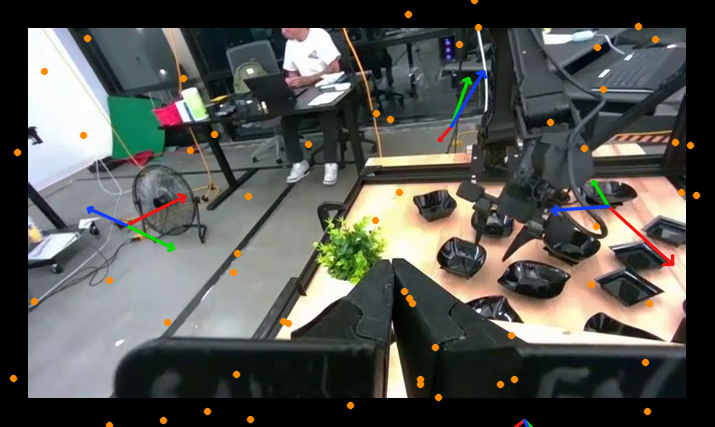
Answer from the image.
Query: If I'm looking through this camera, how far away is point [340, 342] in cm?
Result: About 3cm from the camera.
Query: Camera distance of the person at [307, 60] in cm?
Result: I'd estimate 241cm.
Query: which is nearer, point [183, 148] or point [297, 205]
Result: The closer one is point [297, 205].
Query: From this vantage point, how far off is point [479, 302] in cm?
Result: The depth is 51cm.
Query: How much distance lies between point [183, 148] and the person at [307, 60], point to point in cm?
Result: 235cm or so.
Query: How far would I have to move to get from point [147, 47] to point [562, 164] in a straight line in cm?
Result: I'd say 434cm.
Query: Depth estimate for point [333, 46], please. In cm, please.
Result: Looks like 244cm.
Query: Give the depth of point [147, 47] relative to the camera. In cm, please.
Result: The depth is 352cm.
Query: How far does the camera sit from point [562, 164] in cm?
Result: I'd estimate 45cm.
